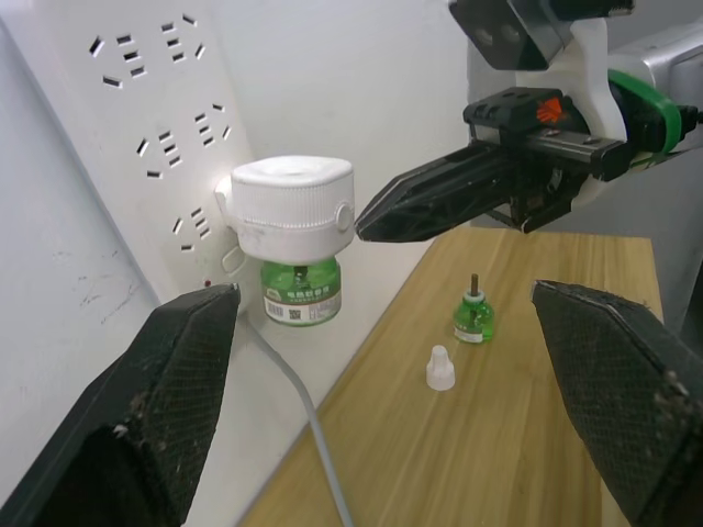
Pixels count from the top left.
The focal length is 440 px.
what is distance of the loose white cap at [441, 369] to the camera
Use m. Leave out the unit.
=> 0.41
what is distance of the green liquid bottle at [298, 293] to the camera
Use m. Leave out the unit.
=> 0.22
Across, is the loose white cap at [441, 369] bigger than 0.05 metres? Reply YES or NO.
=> NO
